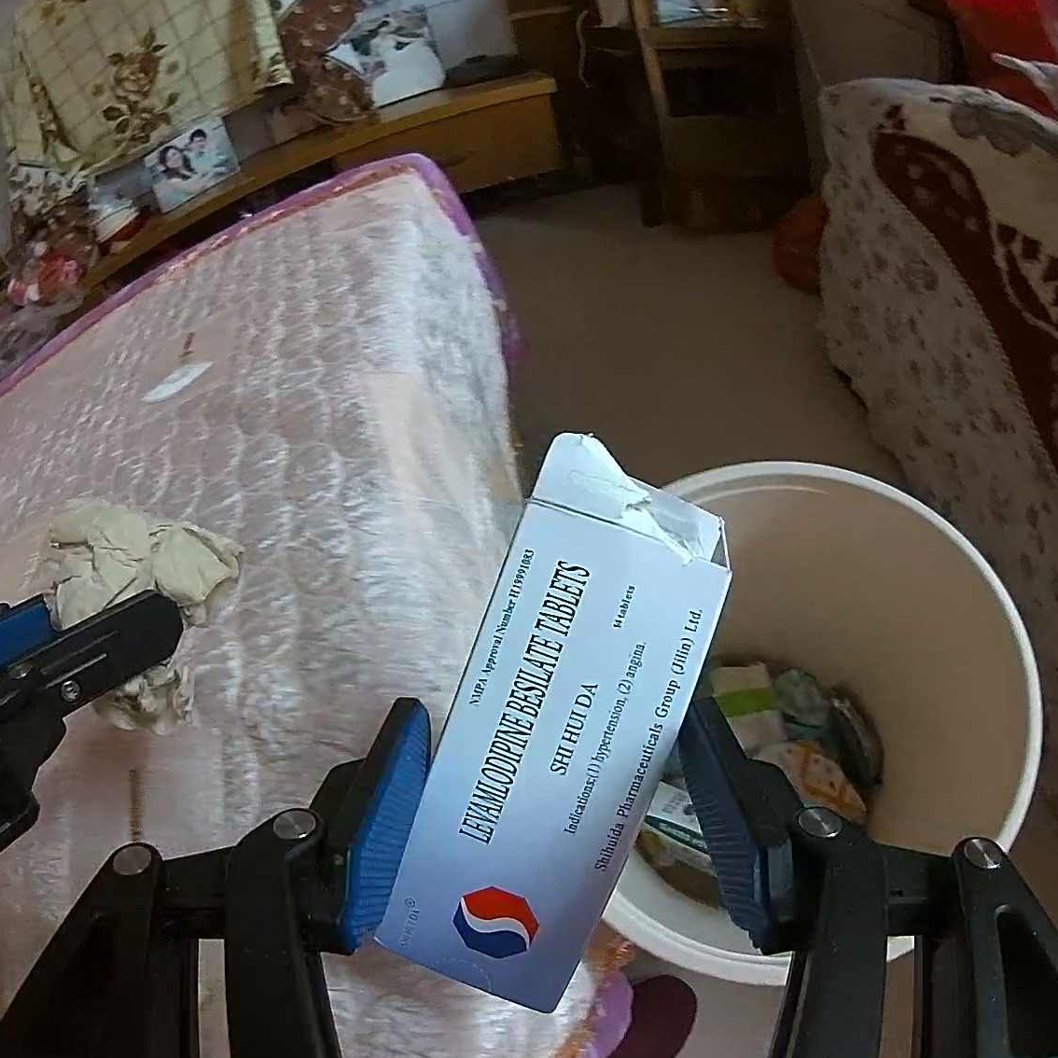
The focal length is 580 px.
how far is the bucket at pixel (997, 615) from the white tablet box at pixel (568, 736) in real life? 26.0 cm
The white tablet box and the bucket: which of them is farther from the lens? The bucket
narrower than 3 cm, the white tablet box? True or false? False
